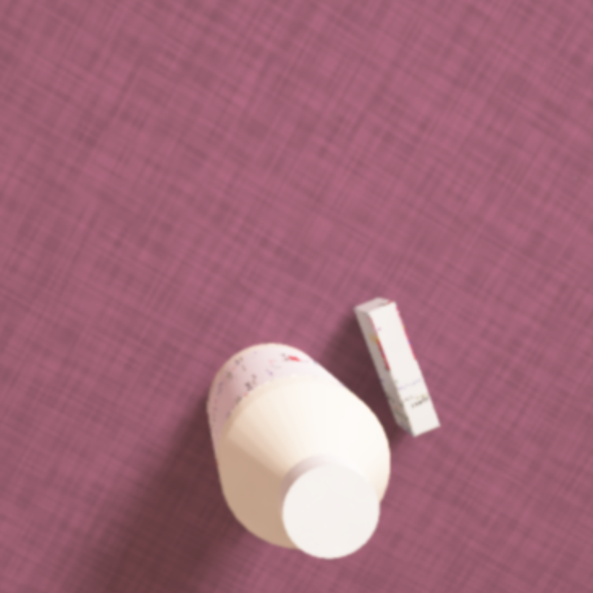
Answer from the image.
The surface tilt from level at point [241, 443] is 59 deg.
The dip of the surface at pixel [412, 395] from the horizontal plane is 0 deg.
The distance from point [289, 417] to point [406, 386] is 0.118 m.
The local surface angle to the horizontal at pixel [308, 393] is 59 deg.
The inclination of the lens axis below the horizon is 80 deg.
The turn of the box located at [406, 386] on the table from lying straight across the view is 69 deg.
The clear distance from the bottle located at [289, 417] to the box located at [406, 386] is 0.026 m.
